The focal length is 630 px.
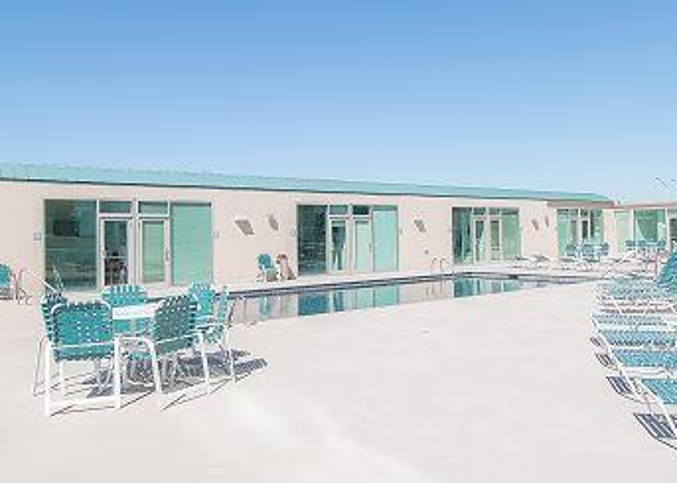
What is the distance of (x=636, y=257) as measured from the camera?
25.5 metres

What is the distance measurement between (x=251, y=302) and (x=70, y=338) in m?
8.84

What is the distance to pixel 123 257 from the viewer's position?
1655cm

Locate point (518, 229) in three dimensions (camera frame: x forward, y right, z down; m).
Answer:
(27.25, 7.82, -0.52)

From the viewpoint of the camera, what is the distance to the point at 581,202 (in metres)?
31.0

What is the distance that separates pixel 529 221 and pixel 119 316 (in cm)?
2419

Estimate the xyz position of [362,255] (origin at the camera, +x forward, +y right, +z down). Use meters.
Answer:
(21.61, 0.82, 0.47)

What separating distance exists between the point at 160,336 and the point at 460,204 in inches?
796

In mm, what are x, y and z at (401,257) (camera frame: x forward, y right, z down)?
(22553, 2272, 562)

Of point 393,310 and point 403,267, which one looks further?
point 403,267

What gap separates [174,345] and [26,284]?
10.7 metres

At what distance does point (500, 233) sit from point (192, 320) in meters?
22.0

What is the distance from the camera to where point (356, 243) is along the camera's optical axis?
2143 cm

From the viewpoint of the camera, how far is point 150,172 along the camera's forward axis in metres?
17.8

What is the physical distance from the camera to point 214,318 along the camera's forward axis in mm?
6816

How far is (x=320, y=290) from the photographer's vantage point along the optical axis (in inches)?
691

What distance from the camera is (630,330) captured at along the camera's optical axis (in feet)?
22.4

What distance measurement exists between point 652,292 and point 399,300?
650cm

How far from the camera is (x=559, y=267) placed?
2322cm
